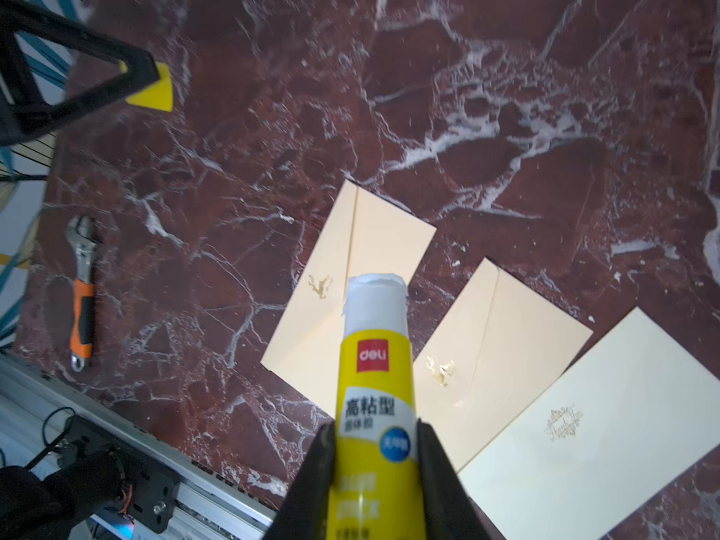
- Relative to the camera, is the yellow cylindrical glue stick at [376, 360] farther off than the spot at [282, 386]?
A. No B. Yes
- A
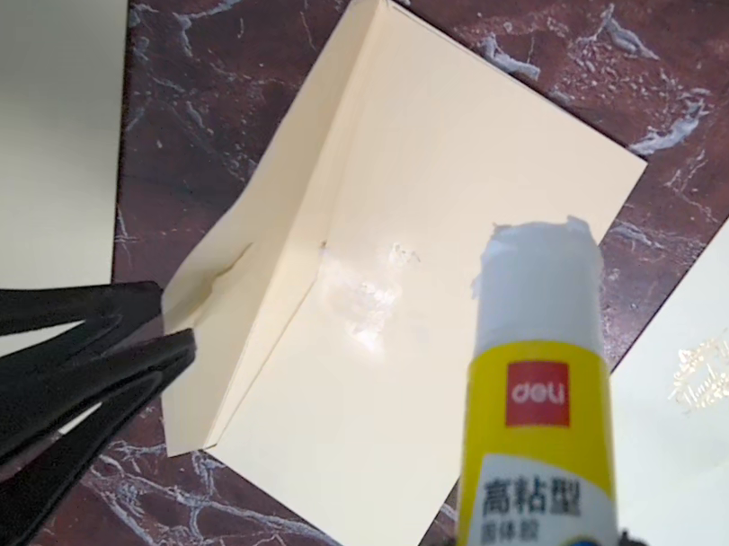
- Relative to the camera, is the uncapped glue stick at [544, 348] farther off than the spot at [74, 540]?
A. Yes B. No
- B
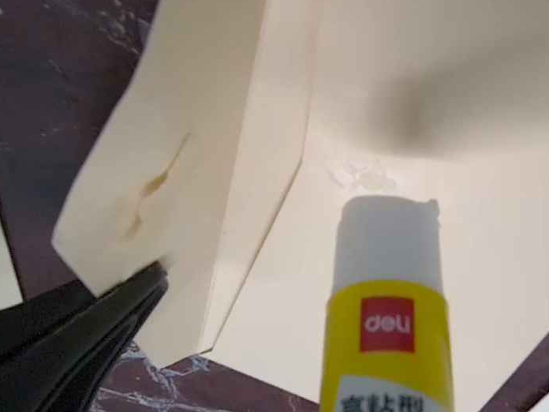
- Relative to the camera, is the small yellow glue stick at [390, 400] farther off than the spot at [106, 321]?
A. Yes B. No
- B
